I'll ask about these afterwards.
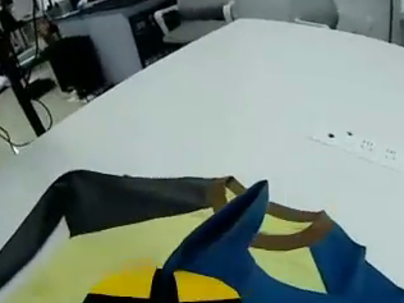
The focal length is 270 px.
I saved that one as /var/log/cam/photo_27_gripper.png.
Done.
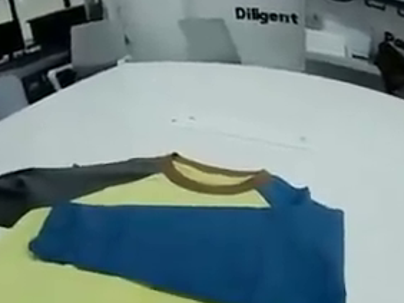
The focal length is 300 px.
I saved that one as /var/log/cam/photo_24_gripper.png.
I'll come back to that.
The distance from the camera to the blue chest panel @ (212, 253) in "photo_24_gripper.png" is 0.26m.
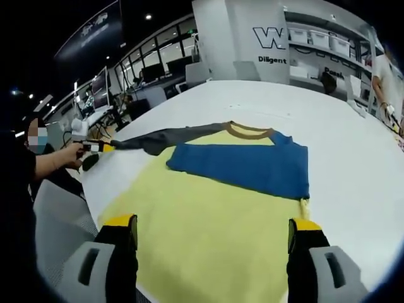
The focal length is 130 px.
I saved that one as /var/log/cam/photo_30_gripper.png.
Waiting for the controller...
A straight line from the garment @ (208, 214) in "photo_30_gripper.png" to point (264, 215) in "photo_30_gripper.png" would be 0.09m long.
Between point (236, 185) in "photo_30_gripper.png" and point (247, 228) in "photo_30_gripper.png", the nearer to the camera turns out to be point (247, 228) in "photo_30_gripper.png".
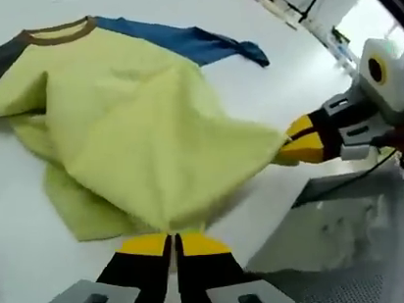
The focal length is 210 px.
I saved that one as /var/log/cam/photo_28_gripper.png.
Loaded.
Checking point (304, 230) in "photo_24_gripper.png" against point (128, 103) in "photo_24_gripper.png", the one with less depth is point (304, 230) in "photo_24_gripper.png".
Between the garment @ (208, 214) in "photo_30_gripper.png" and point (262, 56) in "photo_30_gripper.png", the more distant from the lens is point (262, 56) in "photo_30_gripper.png".
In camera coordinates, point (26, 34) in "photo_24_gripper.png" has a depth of 3.42m.
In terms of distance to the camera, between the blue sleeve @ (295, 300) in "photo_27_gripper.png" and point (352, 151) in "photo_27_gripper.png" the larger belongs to point (352, 151) in "photo_27_gripper.png".
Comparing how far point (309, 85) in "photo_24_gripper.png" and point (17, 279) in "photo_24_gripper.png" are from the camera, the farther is point (309, 85) in "photo_24_gripper.png".
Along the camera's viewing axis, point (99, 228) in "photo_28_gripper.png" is 0.15m out.
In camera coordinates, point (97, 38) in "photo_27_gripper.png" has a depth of 2.05m.
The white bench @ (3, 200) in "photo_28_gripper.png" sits 0.12m from the camera.
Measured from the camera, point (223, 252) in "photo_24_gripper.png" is 0.26m away.
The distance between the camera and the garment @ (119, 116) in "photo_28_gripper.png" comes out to 0.20m.
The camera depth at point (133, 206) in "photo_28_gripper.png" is 0.16m.
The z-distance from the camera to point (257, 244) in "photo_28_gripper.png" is 0.22m.
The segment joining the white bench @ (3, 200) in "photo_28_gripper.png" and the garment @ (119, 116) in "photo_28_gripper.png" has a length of 0.15m.
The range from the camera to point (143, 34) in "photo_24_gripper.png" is 2.50m.
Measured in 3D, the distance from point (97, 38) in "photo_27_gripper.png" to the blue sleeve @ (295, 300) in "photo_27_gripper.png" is 2.36m.
